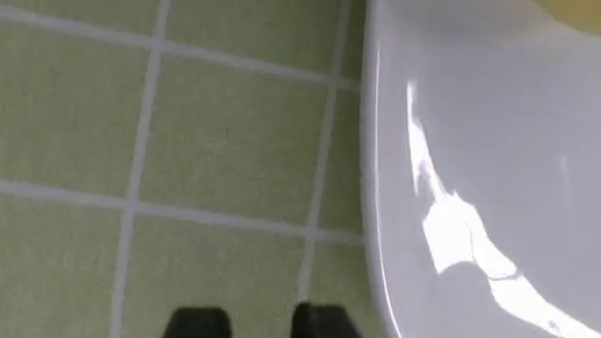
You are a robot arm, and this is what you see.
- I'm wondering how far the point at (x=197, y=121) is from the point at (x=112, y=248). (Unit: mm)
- About 36 millimeters.
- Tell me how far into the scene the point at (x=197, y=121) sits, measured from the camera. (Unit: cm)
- About 25.1 centimeters.
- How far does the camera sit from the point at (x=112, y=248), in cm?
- About 24.2 centimeters.
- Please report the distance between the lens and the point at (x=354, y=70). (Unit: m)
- About 0.269 meters.
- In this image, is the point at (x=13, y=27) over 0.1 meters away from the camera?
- Yep.
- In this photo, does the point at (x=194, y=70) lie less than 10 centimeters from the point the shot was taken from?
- Nope.
